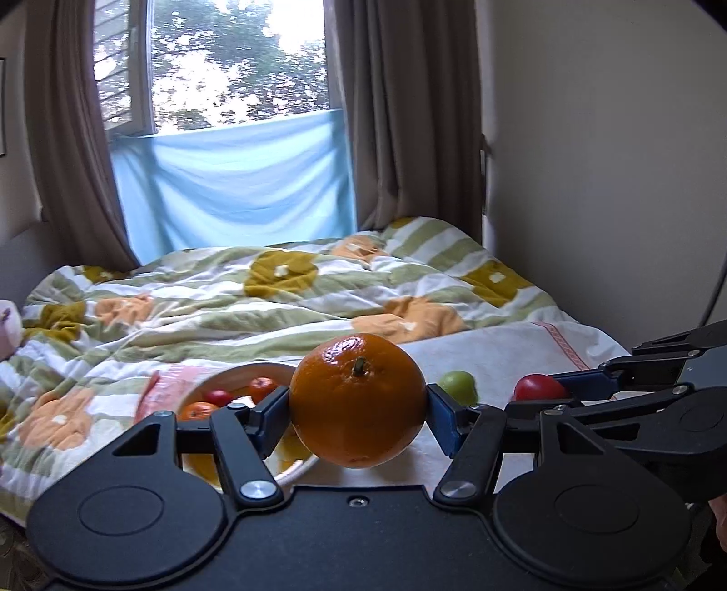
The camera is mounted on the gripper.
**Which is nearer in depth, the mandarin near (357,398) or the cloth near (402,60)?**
The mandarin is the nearer one.

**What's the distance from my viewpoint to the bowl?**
Around 32.8cm.

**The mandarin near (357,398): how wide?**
Probably around 5.5cm.

